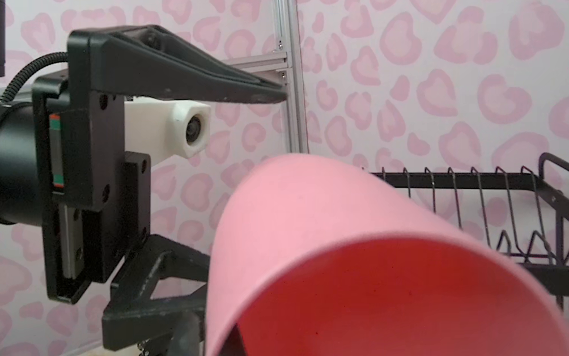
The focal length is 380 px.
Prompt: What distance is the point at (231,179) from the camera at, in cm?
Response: 78.6 cm

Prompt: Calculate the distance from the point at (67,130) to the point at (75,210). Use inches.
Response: 1.8 in

